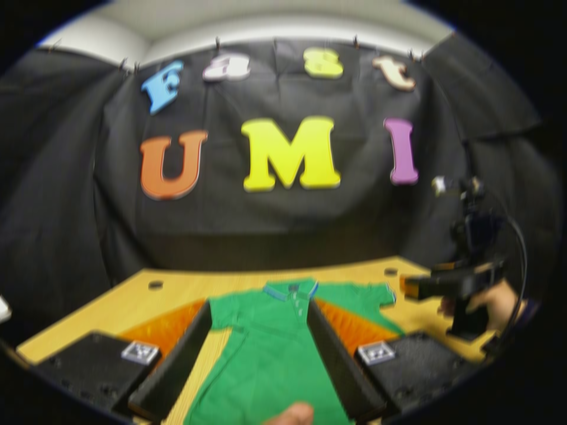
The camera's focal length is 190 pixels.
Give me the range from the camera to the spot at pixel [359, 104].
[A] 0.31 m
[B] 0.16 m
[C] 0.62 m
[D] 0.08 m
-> [C] 0.62 m
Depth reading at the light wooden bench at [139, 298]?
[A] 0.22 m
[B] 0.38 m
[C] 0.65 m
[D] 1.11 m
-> [B] 0.38 m
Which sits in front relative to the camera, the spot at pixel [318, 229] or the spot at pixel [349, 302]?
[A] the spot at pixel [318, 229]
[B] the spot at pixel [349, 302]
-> [B] the spot at pixel [349, 302]
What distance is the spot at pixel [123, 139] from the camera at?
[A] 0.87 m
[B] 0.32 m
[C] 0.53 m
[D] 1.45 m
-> [C] 0.53 m
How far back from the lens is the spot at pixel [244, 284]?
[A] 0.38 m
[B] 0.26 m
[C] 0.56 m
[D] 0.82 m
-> [C] 0.56 m
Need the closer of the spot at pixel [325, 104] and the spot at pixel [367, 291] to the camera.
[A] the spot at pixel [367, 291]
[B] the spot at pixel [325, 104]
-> [A] the spot at pixel [367, 291]
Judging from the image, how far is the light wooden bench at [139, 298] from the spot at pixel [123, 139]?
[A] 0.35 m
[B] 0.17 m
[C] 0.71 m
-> [C] 0.71 m
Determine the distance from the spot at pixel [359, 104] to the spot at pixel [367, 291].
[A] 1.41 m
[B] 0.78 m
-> [B] 0.78 m
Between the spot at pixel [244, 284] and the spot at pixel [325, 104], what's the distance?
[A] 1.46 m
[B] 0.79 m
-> [B] 0.79 m
